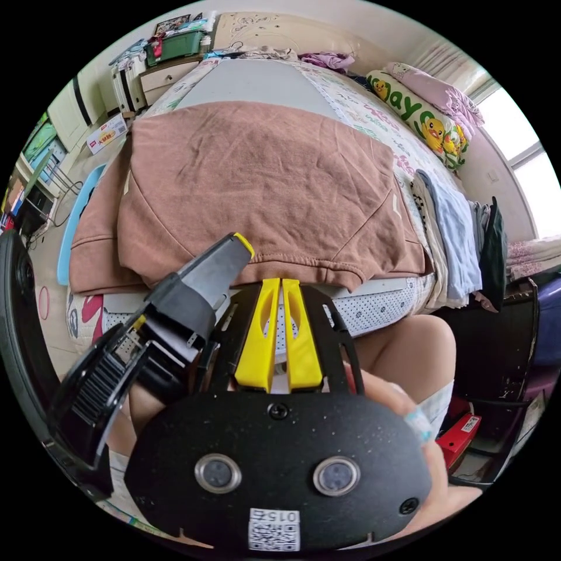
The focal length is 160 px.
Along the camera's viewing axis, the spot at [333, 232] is 0.197 m out.
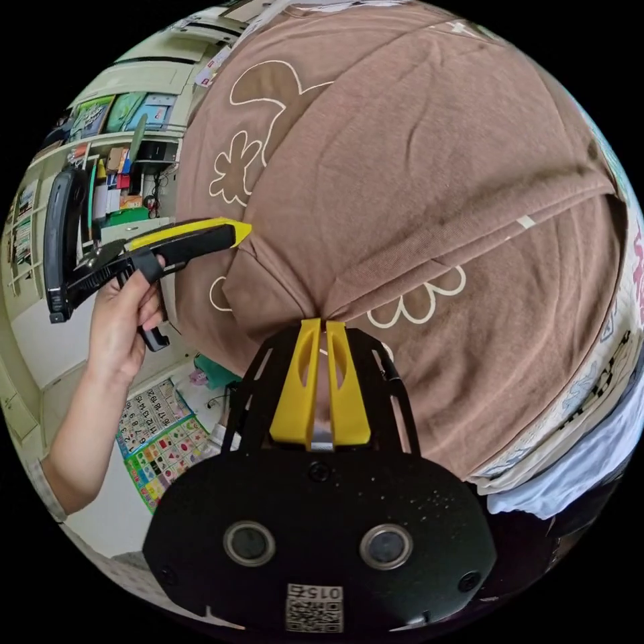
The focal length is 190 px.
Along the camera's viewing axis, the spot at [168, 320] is 2.052 m out.
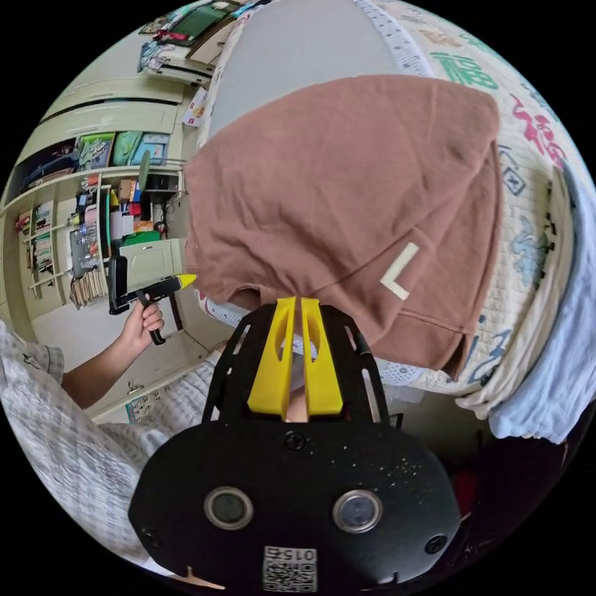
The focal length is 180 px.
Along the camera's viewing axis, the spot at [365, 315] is 0.190 m out.
